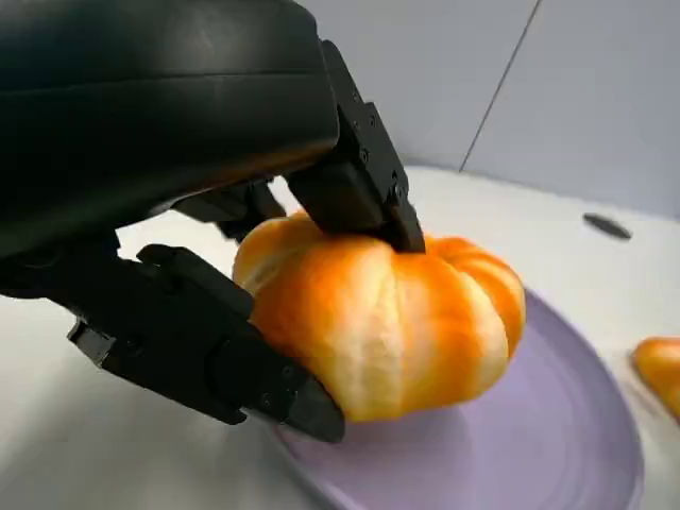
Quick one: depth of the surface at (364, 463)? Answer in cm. Around 16.8 centimeters.
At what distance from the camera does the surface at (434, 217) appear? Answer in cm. Somewhere near 37.9 centimeters.
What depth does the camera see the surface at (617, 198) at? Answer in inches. About 20.1 inches.
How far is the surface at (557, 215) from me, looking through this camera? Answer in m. Looks like 0.450 meters.
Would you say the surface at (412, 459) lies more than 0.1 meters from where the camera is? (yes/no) Yes
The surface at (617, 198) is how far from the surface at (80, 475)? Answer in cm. They're about 58.2 centimeters apart.
